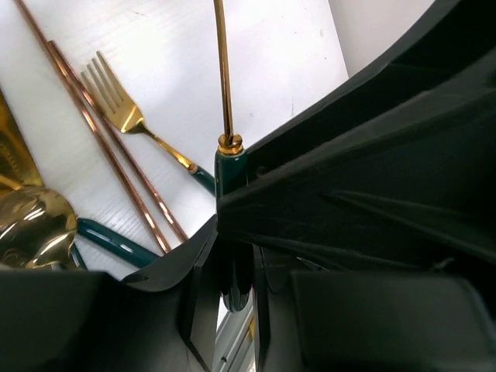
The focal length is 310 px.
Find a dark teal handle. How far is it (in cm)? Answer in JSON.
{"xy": [125, 248], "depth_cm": 19.5}
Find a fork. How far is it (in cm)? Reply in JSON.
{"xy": [116, 105], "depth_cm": 19.9}
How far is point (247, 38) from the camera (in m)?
0.314
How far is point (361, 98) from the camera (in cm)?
9.7
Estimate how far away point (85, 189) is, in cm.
18.6
